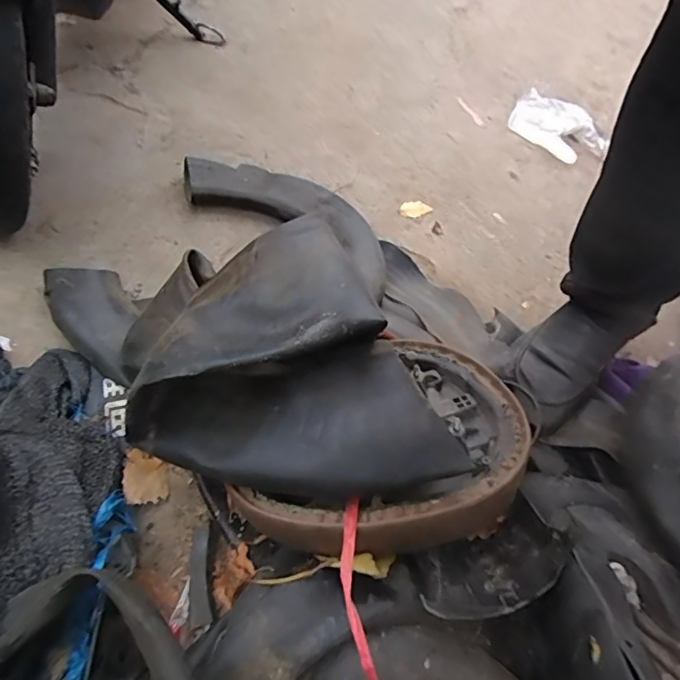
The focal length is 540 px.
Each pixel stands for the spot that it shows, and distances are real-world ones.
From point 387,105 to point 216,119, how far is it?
0.31 metres

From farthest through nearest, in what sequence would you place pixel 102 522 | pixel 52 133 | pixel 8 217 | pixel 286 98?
pixel 286 98 → pixel 52 133 → pixel 8 217 → pixel 102 522

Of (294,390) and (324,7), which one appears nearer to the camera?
(294,390)

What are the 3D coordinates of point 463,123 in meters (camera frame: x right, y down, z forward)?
(0.217, -0.384, 1.007)

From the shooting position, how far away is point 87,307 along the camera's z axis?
621mm

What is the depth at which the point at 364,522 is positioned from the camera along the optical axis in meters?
0.43

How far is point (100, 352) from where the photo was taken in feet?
1.94

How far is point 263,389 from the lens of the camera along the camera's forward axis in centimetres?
46.1

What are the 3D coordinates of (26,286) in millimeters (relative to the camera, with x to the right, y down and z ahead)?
(-405, -69, 672)

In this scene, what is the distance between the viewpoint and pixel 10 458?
18.81 inches

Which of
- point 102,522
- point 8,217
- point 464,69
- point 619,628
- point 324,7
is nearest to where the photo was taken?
point 619,628

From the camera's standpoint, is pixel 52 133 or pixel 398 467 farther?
pixel 52 133

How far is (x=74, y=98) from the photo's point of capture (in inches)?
34.37

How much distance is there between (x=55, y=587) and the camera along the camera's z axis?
36.2cm

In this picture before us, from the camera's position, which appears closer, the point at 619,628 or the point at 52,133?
the point at 619,628

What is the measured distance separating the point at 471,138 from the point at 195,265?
24.72 inches

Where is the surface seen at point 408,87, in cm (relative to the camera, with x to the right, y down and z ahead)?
(12.6, -47.4, 106.2)

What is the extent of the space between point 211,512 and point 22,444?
0.639 feet

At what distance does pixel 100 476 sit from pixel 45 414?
9.5 centimetres

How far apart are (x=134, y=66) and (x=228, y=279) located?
752mm

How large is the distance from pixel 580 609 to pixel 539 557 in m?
0.05

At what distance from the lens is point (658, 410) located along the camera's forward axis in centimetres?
54.8

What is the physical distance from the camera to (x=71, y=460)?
1.642ft
